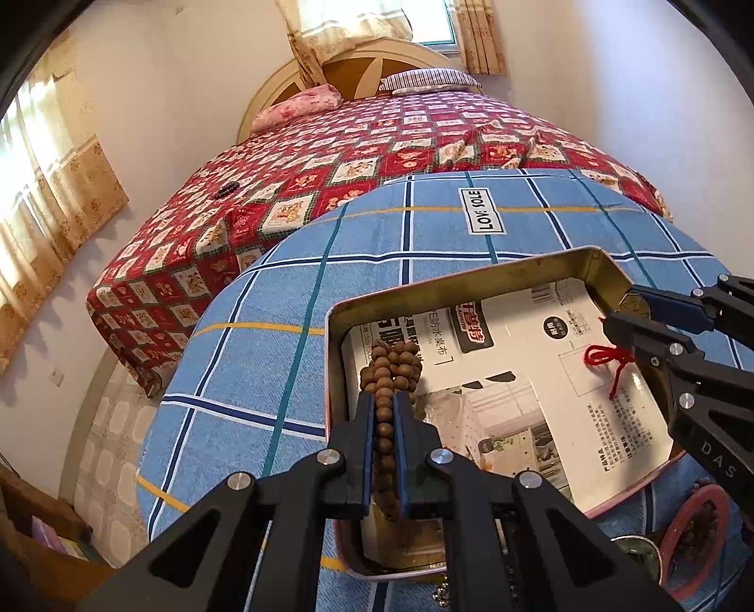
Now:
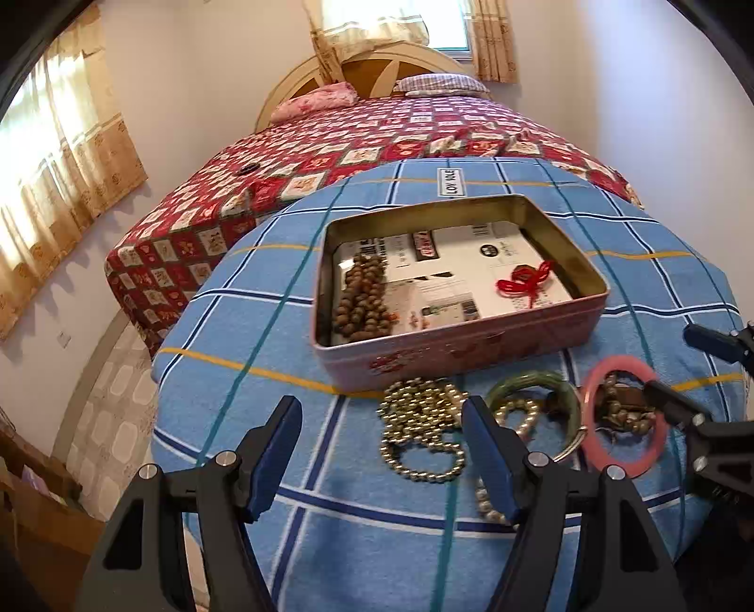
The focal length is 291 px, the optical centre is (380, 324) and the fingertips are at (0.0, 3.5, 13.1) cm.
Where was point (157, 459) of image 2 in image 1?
out of view
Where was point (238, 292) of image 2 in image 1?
[215, 406]
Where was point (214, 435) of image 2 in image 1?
out of view
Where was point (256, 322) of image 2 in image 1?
[247, 462]
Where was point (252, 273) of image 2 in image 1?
[230, 374]
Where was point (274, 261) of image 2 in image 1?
[258, 353]
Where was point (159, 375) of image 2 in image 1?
[145, 523]
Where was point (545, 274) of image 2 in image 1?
[623, 360]
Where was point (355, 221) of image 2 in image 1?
[373, 299]
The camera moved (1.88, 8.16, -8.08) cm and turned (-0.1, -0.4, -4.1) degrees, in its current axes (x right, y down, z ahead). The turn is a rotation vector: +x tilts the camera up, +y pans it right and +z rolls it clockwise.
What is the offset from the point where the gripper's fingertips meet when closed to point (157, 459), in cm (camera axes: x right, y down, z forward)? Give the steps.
Same point in image 1: out of view, so can't triangulate
Depth by eye ~ 14.9 cm
Right of the camera ~ -16.4 cm
Down from the camera ~ 10.0 cm
From the fingertips = (right, down, depth) - fingertips = (-16.4, 10.0, 14.9) - (0.0, 3.5, 13.1) = (-16.4, 6.5, 1.8) cm
If I closed now, would that point be between the fingertips? no
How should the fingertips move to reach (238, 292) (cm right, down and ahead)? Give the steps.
Same point in image 1: (215, 406)
Lens distortion: too large to triangulate
Depth by eye ~ 26.3 cm
Right of the camera ~ -14.1 cm
Down from the camera ~ -3.2 cm
From the fingertips = (right, down, depth) - fingertips = (-14.1, -3.2, 26.3) - (0.0, 3.5, 13.1) = (-14.1, -6.7, 13.2) cm
If I closed now, would that point be between the fingertips? no
